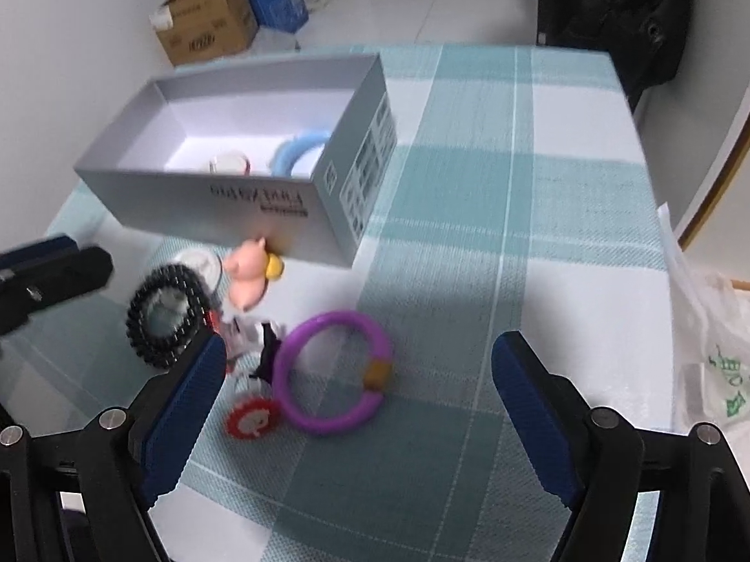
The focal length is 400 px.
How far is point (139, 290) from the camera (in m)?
0.20
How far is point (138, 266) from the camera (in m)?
0.23
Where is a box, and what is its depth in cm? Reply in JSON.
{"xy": [334, 190], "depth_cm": 16.6}
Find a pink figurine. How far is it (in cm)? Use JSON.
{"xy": [251, 265], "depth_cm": 18.6}
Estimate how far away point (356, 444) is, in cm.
14.2
